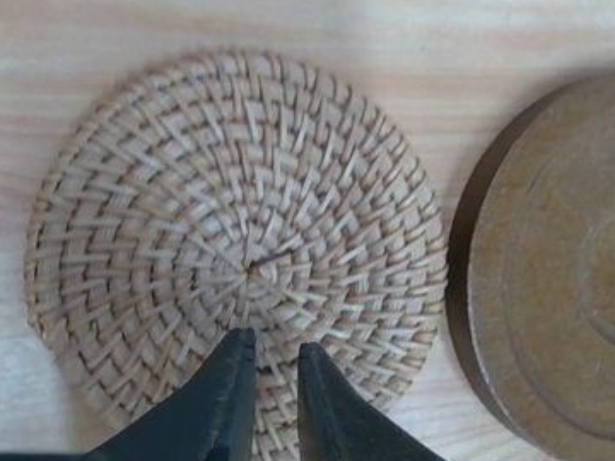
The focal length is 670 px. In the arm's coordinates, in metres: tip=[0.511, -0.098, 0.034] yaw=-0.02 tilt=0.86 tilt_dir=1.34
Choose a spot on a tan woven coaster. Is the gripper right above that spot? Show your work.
Tan woven coaster: at (236, 241)
Spot straight below the gripper: (264, 343)
Gap right in the picture ≈ -0.007 m
Gap up in the picture ≈ 0.024 m
Picture right, in the arm's axes = (cos(yaw), sin(yaw)) = (cos(-0.02), sin(-0.02)) = (1.000, -0.020)
Picture up, in the arm's axes = (-sin(yaw), cos(yaw)) = (0.020, 1.000)
Move = gap right · picture right + gap up · picture up = -0.007 · (1.000, -0.020) + 0.024 · (0.020, 1.000) = (-0.007, 0.024) m
Goal = tip + move = (0.511, -0.098) + (-0.007, 0.024) = (0.504, -0.074) m
Distance to move = √((-0.007)² + 0.024²) = 0.025 m
Lined up (within 0.02 m)? 0.025 ≥ 0.02, so no
